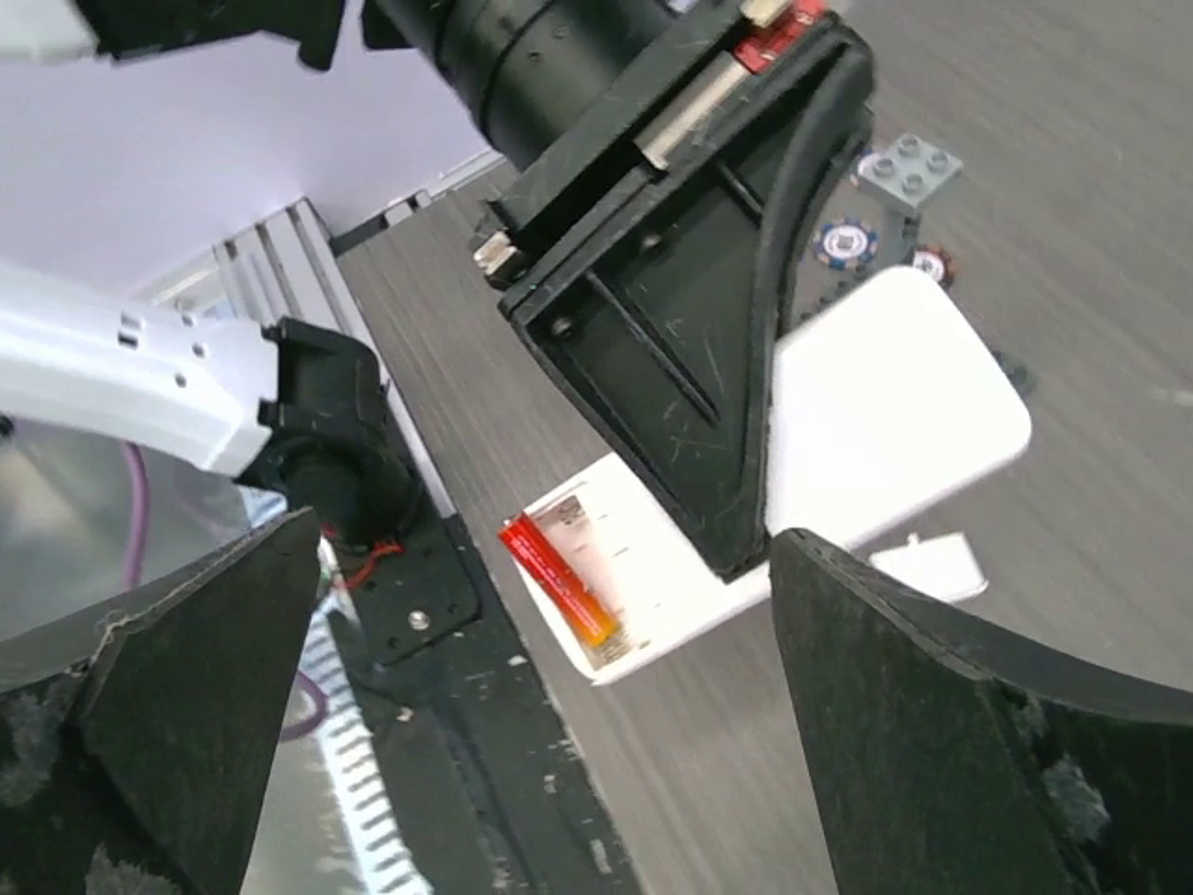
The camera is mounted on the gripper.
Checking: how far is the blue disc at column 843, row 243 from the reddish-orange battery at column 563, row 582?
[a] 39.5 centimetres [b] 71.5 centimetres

a

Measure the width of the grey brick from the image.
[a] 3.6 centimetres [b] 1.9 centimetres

a

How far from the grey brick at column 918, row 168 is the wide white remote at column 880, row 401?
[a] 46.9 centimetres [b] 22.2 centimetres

b

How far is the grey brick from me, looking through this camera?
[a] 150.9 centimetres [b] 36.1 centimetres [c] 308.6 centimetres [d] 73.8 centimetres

b

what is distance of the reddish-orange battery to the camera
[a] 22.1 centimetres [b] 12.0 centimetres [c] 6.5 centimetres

a

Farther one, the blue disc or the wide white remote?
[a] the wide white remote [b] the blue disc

b

